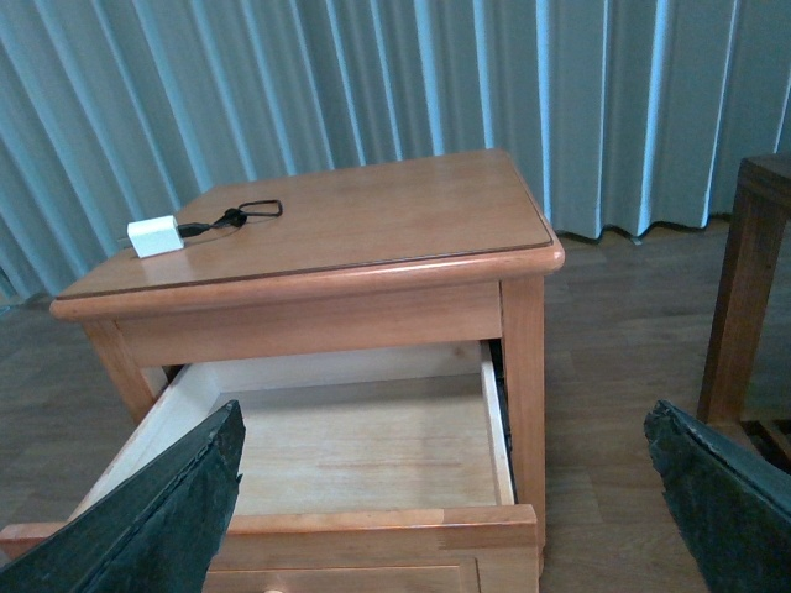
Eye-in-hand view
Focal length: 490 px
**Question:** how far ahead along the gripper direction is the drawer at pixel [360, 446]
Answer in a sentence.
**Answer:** The forward offset of the drawer at pixel [360, 446] from the gripper's fingertips along the tool axis is 0.293 m.

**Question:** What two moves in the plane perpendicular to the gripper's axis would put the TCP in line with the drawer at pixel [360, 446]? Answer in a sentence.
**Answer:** Aligning the claw with the drawer at pixel [360, 446] in the tool frame takes 0.047 m left and 0.318 m down.

